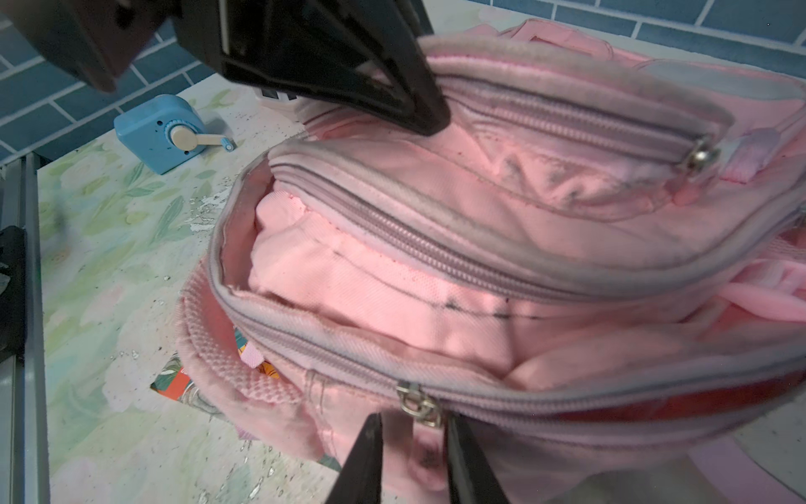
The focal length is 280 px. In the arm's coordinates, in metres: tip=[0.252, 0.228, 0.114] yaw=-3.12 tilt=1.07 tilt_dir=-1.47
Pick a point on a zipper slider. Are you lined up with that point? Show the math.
Zipper slider: at (418, 403)
Going straight down, the gripper lands at: (406, 426)
Gap right in the image ≈ 0.005 m
Gap up in the image ≈ 0.004 m
Image right, in the arm's axes = (cos(yaw), sin(yaw)) = (cos(-3.12), sin(-3.12)) = (-1.000, -0.022)
Image up, in the arm's axes = (-sin(yaw), cos(yaw)) = (0.022, -1.000)
Move = gap right · image right + gap up · image up = 0.005 · (-1.000, -0.022) + 0.004 · (0.022, -1.000) = (-0.005, -0.004) m
Goal = tip + move = (0.252, 0.228) + (-0.005, -0.004) = (0.247, 0.224) m
Distance to move = √((-0.005)² + (-0.004)²) = 0.006 m
Lined up (within 0.02 m)? 0.006 < 0.02, so yes
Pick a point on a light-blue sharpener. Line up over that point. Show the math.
Light-blue sharpener: at (160, 130)
Going straight down, the gripper lands at: (406, 426)
Gap right in the image ≈ -0.311 m
Gap up in the image ≈ 0.315 m
Image right, in the arm's axes = (cos(yaw), sin(yaw)) = (cos(-3.12), sin(-3.12)) = (-1.000, -0.022)
Image up, in the arm's axes = (-sin(yaw), cos(yaw)) = (0.022, -1.000)
Move = gap right · image right + gap up · image up = -0.311 · (-1.000, -0.022) + 0.315 · (0.022, -1.000) = (0.318, -0.308) m
Goal = tip + move = (0.252, 0.228) + (0.318, -0.308) = (0.570, -0.080) m
Distance to move = √(0.318² + (-0.308)²) = 0.443 m
Lined up already (within 0.02 m)? 0.443 ≥ 0.02, so no
